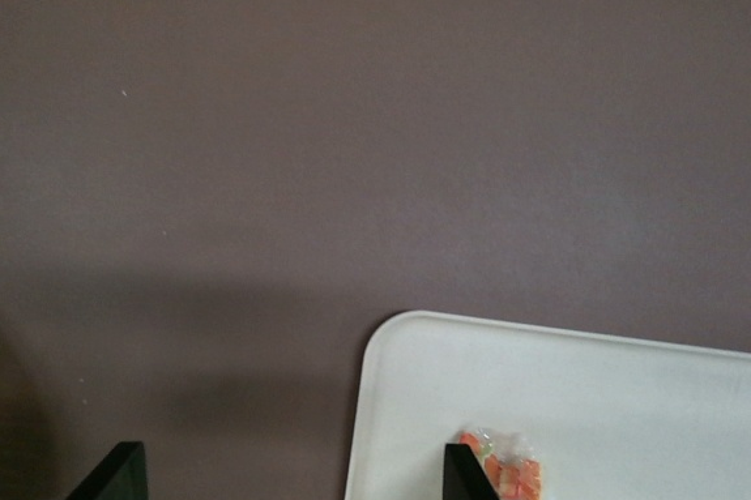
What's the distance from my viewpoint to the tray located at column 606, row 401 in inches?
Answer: 12.3 inches, roughly.
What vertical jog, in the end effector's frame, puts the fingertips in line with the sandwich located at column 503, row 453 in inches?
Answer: A correction of 3.0 inches down.
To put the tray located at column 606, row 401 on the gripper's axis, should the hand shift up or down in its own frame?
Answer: Shift down.
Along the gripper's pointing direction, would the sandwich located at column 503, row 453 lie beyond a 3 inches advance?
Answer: yes
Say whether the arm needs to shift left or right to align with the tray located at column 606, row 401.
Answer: My answer: right.
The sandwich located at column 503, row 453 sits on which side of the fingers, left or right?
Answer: My answer: right.
